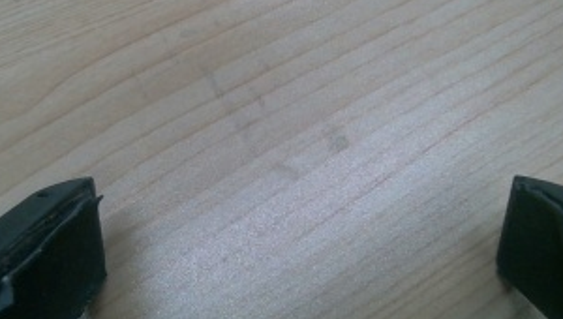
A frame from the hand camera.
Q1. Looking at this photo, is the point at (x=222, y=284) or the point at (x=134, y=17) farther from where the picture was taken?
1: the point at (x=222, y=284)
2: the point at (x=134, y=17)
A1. 2: the point at (x=134, y=17)

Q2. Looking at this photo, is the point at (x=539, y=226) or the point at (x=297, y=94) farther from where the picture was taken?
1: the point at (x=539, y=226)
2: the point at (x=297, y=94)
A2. 2: the point at (x=297, y=94)

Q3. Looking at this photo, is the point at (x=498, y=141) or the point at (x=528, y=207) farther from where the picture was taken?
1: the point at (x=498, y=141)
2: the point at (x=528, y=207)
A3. 1: the point at (x=498, y=141)

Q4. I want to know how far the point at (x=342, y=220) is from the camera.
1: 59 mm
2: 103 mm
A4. 2: 103 mm

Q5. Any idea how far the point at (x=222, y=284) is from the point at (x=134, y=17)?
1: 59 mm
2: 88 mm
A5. 2: 88 mm

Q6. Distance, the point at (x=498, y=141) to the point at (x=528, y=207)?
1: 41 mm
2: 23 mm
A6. 1: 41 mm

